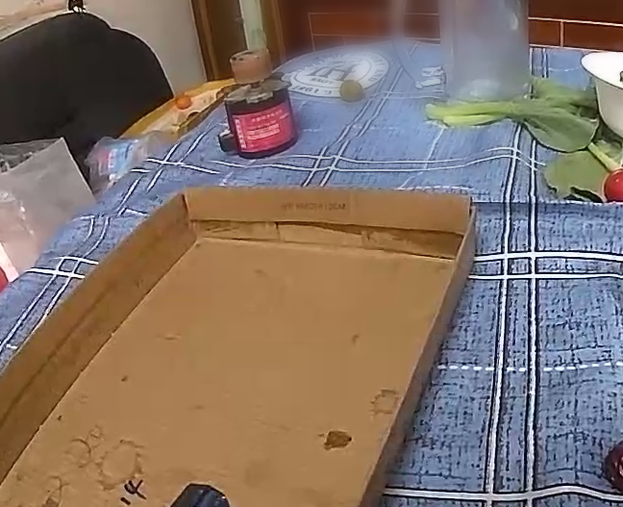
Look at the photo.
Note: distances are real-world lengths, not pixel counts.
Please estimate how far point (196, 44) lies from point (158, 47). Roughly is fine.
~13 centimeters.
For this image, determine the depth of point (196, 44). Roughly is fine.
~166 centimeters.
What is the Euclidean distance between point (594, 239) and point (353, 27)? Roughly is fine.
~102 centimeters.
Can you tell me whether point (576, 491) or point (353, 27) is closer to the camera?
Point (576, 491).
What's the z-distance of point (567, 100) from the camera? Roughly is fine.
~46 centimeters.
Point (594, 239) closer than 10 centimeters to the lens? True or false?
False.
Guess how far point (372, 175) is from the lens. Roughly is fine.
~45 centimeters.
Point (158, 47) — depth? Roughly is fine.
~158 centimeters.
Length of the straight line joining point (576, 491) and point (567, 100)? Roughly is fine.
~37 centimeters.
